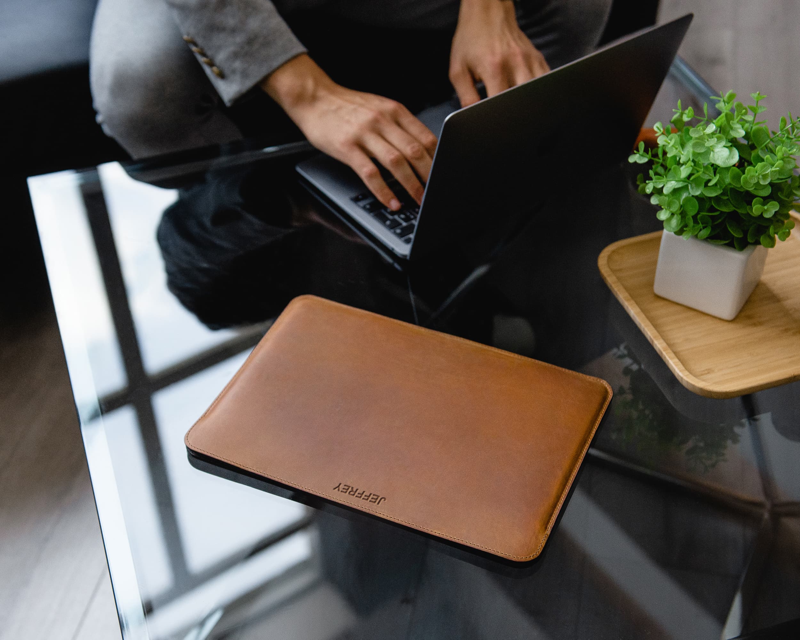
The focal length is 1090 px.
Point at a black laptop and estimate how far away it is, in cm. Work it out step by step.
Location: (511, 148)
Opposite edges: (357, 228), (690, 20)
Apparent size = √((690 - 357)² + (228 - 20)²) = 393 px
Physical size ≈ 36.4 cm
Distance from the camera = focal length · physical size / apparent size = 1090 · 36.4 / 393 = 101.0 cm
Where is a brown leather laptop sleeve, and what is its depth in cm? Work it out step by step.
Location: (406, 424)
Opposite edges: (227, 386), (579, 462)
Apparent size = √((579 - 227)² + (462 - 386)²) = 360 px
Physical size ≈ 28.4 cm
Distance from the camera = focal length · physical size / apparent size = 1090 · 28.4 / 360 = 86.0 cm
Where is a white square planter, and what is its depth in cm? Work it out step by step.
Location: (707, 274)
Opposite edges: (656, 267), (757, 282)
Apparent size = √((757 - 656)² + (282 - 267)²) = 102 px
Physical size ≈ 8.8 cm
Distance from the camera = focal length · physical size / apparent size = 1090 · 8.8 / 102 = 94.0 cm
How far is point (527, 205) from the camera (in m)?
1.114
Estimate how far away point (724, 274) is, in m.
0.923
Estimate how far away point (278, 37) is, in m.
1.165
